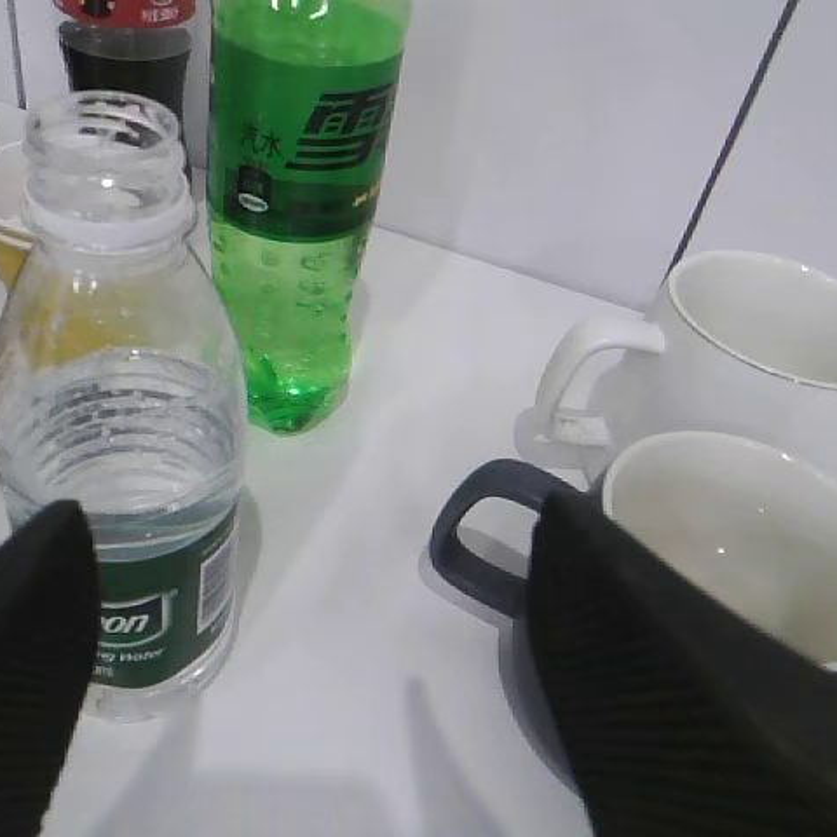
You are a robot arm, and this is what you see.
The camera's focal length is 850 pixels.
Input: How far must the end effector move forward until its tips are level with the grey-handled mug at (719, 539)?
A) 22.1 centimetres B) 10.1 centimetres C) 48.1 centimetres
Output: B) 10.1 centimetres
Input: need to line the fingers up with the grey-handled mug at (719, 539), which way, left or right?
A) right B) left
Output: A) right
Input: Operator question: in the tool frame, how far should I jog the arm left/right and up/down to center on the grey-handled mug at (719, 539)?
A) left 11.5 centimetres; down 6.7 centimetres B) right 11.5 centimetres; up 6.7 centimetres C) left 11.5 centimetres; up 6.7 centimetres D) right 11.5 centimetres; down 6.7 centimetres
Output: D) right 11.5 centimetres; down 6.7 centimetres
